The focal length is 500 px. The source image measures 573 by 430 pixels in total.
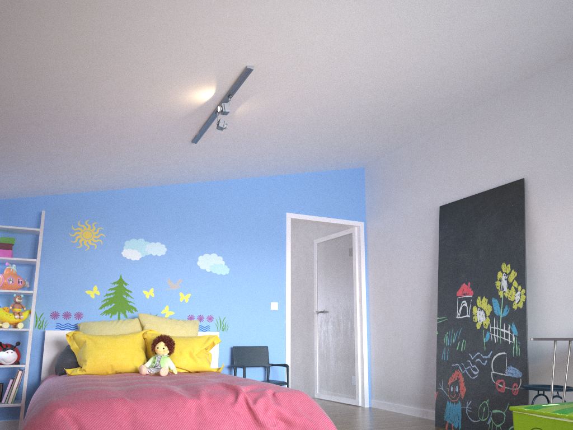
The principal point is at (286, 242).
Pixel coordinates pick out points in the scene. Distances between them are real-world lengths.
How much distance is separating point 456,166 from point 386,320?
6.00 feet

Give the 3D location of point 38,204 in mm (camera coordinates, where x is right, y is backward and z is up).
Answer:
(-2232, -4457, 338)

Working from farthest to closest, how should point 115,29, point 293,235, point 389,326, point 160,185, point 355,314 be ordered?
point 293,235 > point 355,314 > point 389,326 > point 160,185 > point 115,29

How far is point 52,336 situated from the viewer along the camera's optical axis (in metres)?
4.25

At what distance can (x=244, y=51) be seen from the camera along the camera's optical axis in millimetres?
2611

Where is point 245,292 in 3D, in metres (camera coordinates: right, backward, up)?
(-0.43, -5.16, -0.52)

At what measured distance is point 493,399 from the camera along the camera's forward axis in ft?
12.6

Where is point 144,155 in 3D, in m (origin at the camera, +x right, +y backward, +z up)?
(-1.14, -3.96, 0.69)

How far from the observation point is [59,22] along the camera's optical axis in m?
2.05

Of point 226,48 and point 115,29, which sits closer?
point 115,29

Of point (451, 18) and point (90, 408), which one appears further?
point (451, 18)

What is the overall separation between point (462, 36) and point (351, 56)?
686 mm

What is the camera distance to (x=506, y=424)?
12.1 ft

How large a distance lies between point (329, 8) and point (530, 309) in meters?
2.77

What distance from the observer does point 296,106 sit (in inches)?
141

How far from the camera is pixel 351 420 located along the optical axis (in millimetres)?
4612

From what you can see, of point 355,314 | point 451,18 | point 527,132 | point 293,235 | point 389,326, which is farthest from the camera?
point 293,235

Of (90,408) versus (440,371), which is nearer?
(90,408)

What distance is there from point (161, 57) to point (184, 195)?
263cm

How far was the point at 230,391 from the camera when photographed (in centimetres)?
290

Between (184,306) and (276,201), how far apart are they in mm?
1543

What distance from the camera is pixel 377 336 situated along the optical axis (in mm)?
5574

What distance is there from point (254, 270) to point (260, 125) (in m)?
1.89
